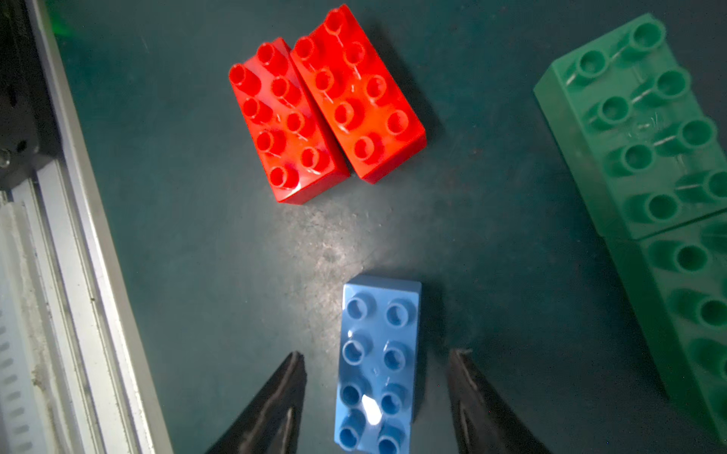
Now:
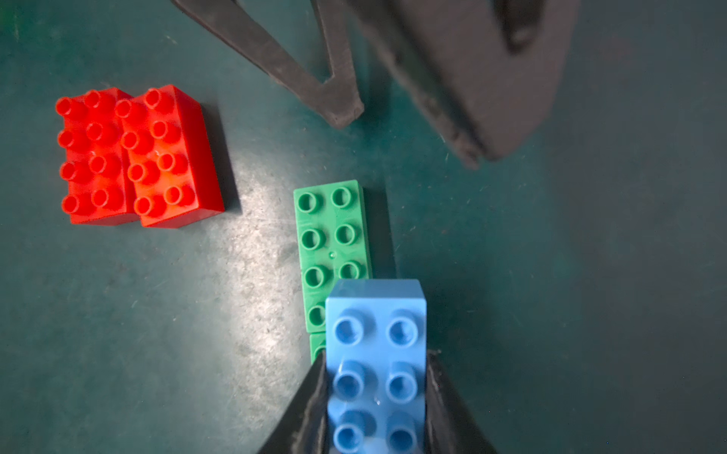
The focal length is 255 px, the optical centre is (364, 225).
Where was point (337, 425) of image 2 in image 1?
moved
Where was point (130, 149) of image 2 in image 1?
[320, 98]
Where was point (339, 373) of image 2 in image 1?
moved
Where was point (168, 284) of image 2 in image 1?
[377, 255]
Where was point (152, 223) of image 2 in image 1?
[365, 178]
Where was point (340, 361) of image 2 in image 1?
moved
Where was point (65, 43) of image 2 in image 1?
[190, 40]
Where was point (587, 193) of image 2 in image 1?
out of view
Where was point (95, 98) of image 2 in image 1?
[259, 63]
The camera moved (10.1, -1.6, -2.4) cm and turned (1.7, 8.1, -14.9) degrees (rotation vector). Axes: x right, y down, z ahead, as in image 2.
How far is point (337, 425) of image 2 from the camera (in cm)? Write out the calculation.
In image 1: it moved, so can't triangulate
Depth by eye ≈ 7.4 cm
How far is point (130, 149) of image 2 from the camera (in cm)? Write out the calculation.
In image 1: (320, 98)
Lens distortion: small, but non-square pixels can throw off triangulation
Depth by eye ≈ 13.2 cm
